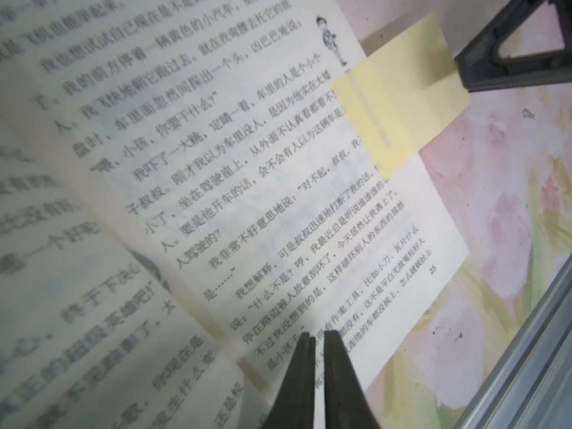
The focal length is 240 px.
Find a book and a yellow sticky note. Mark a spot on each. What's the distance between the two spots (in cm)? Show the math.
Book: pixel (196, 224), depth: about 9.0 cm
Yellow sticky note: pixel (401, 94), depth: about 12.4 cm
Gap in the image plane: about 10.7 cm
Depth gap = 12.4 - 9.0 = 3.4 cm
Straight-line distance = sqrt(gap in the image plane^2 + depth gap^2) = sqrt(10.7^2 + 3.4^2) = 11.2 cm
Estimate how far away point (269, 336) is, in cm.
10.1
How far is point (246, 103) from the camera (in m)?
0.10
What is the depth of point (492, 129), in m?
0.18
